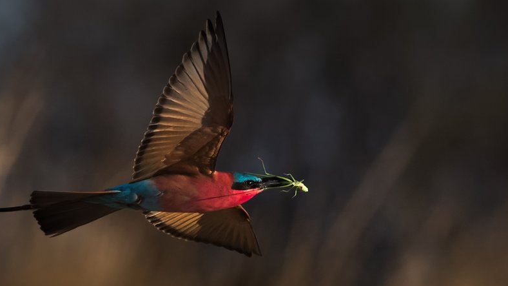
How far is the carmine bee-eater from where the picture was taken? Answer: Depth: 94.5 cm.
